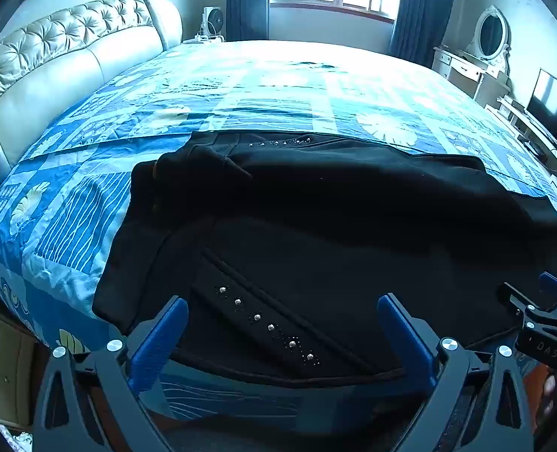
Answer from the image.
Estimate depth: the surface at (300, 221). The camera is 20.5cm from the surface at (300, 221).
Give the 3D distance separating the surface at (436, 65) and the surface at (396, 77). Roughly 246.7cm in a straight line.
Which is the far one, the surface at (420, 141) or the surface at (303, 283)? It would be the surface at (420, 141).
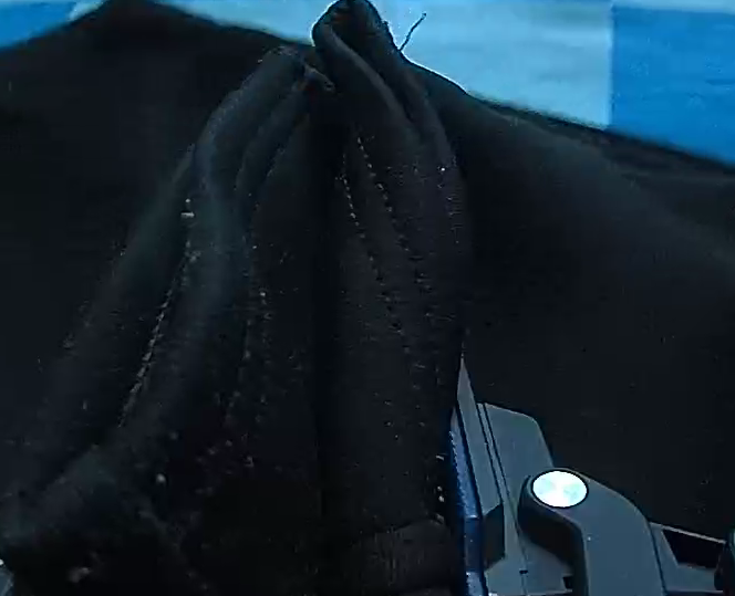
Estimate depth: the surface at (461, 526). The camera is 8.3cm from the surface at (461, 526).
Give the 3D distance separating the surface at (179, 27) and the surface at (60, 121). Roughly 5.3cm in a straight line.
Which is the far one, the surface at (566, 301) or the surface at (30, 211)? It would be the surface at (30, 211).
